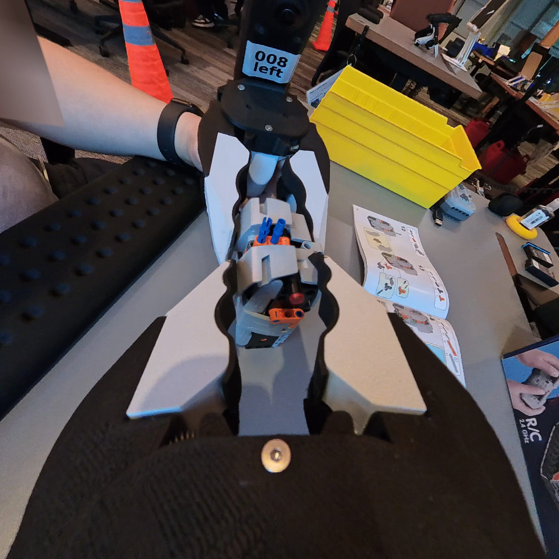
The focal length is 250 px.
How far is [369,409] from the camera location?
6.2 cm

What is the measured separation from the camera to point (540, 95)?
2684 mm

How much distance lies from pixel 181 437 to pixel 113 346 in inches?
6.51

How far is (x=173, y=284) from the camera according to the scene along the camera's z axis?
238mm

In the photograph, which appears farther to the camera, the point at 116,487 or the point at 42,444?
the point at 42,444

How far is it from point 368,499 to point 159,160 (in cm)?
34.7

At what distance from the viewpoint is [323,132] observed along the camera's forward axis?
0.449 metres

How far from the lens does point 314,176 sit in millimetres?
196

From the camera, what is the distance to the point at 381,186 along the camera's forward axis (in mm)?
491

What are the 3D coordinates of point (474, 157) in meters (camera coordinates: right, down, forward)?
(0.341, -0.212, 0.437)

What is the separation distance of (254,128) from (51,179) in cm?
35.9

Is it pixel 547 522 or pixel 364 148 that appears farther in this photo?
pixel 364 148

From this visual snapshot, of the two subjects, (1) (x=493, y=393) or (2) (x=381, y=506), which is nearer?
(2) (x=381, y=506)

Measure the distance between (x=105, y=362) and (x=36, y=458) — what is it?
0.060 metres

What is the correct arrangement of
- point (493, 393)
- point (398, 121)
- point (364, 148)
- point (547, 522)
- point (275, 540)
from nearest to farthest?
point (275, 540) < point (547, 522) < point (493, 393) < point (364, 148) < point (398, 121)

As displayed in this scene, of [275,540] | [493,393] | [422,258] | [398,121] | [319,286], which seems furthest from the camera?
[398,121]

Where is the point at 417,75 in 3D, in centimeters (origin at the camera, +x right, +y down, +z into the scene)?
(71.9, -105.8, 130.4)

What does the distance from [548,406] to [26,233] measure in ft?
1.644

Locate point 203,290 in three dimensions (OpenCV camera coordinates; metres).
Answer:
(-0.032, 0.005, 0.105)

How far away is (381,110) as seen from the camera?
1.827 feet

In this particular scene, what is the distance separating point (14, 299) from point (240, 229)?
16.3 centimetres

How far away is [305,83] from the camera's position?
2.877m

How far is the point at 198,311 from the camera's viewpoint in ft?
0.310
